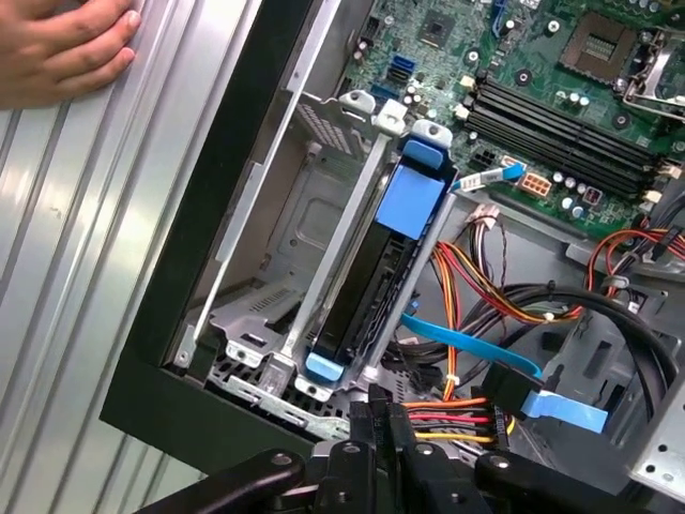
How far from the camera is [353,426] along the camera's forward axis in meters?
0.135

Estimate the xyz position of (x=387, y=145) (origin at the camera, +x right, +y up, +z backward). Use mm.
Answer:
(20, 51, -184)

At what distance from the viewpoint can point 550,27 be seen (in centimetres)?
29.7

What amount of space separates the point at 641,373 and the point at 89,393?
0.423 m

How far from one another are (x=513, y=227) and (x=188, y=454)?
26.5 cm

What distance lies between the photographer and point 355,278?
0.190 meters

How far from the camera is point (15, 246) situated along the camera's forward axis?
1.219 feet

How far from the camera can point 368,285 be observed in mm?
189

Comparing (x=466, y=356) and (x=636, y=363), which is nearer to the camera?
(x=636, y=363)

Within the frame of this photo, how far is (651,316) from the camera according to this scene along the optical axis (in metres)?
0.258

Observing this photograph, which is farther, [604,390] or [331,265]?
[604,390]

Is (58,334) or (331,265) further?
(58,334)

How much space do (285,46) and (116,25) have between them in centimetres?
25.0

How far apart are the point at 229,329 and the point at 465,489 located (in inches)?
5.39

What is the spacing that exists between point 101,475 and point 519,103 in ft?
1.559

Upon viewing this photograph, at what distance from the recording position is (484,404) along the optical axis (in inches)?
6.55

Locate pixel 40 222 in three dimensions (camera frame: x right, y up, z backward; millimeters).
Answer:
(-265, 36, -367)

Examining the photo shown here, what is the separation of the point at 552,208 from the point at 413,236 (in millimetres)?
179

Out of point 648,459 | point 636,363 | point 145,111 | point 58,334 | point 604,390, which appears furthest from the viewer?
point 58,334

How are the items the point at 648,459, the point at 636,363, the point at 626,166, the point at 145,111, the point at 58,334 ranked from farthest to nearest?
the point at 58,334, the point at 145,111, the point at 626,166, the point at 636,363, the point at 648,459

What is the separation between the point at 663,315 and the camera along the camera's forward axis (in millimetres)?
249

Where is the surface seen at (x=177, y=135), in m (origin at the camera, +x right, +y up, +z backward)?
(-0.138, 0.106, -0.351)

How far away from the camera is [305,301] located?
19.2 centimetres
